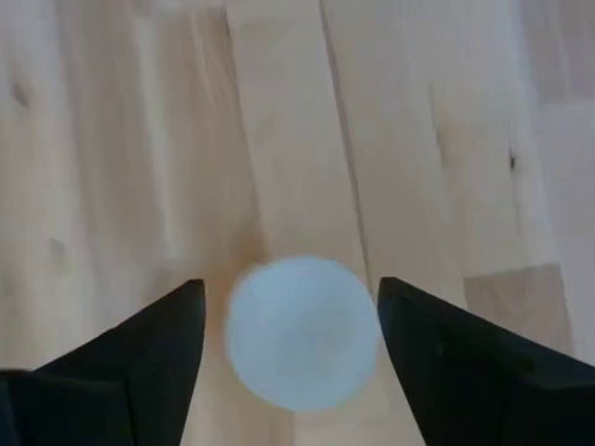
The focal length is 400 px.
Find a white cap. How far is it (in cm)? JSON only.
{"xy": [300, 333], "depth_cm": 11.8}
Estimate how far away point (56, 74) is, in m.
0.187
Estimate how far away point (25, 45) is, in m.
0.188
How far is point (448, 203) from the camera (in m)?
0.186
